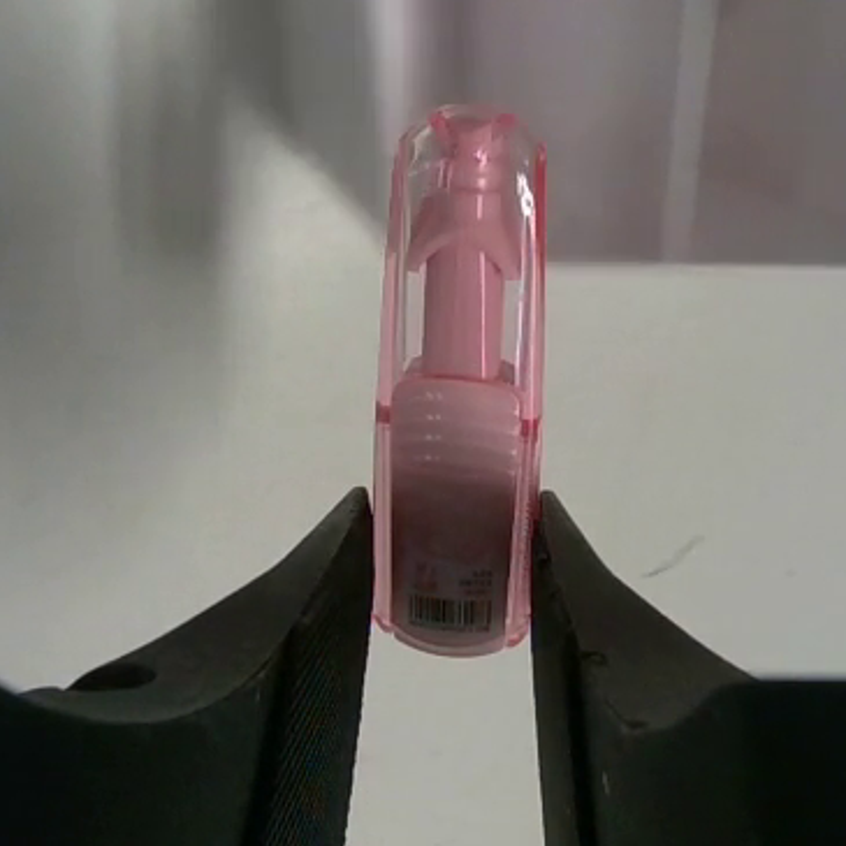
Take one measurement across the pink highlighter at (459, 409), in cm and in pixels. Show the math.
Actual span: about 8.3 cm
Edges: (451, 654), (469, 107)
Span in the image = sqrt((469 - 451)^2 + (654 - 107)^2) = 547 px
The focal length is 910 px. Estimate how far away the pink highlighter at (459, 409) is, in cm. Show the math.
Distance from the camera = focal length * actual span / span in the image = 910 * 8.3 / 547 = 13.8 cm
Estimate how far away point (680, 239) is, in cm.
28.1
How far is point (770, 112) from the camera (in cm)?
20.6
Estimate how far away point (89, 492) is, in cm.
23.5
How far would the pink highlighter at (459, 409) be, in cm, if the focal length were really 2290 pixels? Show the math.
Distance from the camera = focal length * actual span / span in the image = 2290 * 8.3 / 547 = 34.7 cm
